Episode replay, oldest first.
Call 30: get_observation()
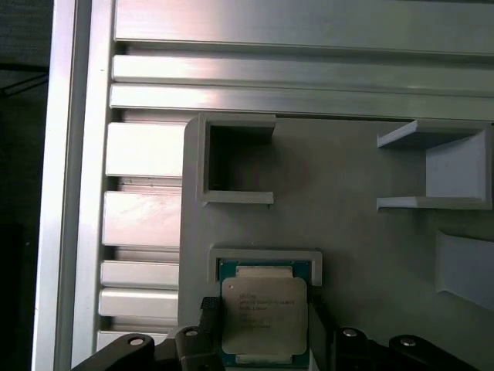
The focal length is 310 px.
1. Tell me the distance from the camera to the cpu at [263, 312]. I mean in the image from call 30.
Roughly 6.0 in from the viewpoint.
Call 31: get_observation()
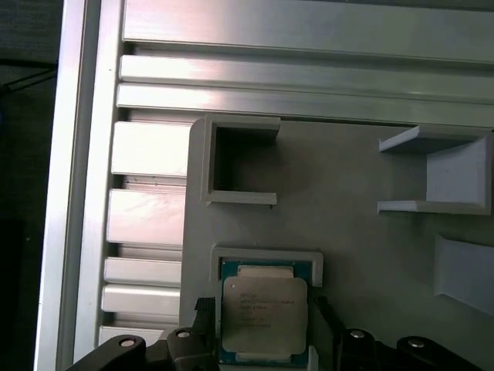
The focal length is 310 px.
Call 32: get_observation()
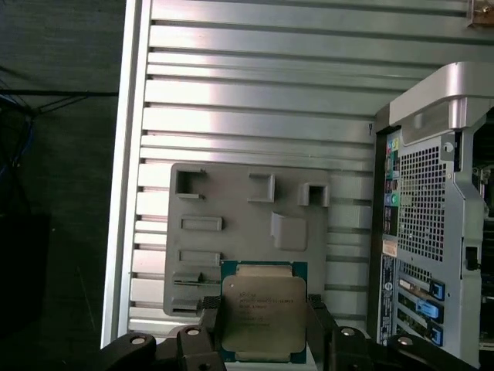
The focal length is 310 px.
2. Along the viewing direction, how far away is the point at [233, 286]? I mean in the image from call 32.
I'd say 6.1 in.
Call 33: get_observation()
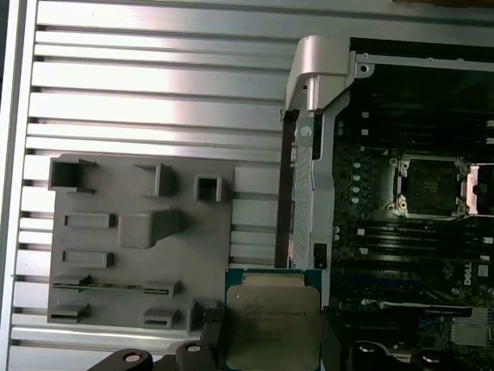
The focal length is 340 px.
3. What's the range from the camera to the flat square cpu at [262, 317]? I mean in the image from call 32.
It's about 6.0 in away.
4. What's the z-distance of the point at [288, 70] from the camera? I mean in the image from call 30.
Roughly 7.0 in from the viewpoint.
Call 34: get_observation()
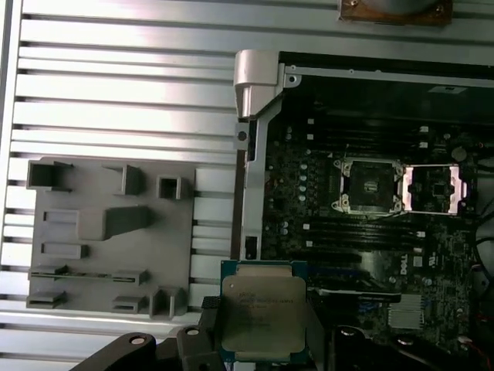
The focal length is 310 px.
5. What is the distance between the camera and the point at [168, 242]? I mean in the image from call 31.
I'd say 7.0 in.
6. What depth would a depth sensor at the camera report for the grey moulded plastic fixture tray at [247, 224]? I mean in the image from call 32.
About 16.5 in.
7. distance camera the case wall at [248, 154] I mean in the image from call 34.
Looks like 10.8 in.
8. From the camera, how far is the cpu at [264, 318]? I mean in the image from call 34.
The depth is 6.0 in.
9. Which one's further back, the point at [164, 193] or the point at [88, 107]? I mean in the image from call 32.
The point at [88, 107], I'd say.
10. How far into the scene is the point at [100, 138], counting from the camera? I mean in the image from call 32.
It's about 50.7 in away.
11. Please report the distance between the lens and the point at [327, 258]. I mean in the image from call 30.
It's roughly 6.6 in from the lens.
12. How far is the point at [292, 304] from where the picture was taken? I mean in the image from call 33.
I'd estimate 6.0 in.
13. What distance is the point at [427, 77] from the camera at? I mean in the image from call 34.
About 10.2 in from the camera.
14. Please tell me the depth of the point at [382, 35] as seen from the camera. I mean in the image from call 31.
The camera is 7.2 in from the point at [382, 35].
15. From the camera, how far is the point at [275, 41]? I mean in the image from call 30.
It's about 7.0 in away.
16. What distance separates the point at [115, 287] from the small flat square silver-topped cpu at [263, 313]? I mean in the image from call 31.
3.5 in or so.
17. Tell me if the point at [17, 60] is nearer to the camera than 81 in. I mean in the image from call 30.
Yes.
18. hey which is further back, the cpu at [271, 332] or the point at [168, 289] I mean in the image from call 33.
the point at [168, 289]
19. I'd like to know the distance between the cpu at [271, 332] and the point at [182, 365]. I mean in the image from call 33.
Looks like 2.4 in.
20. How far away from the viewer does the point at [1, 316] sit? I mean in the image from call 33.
16.8 in or so.
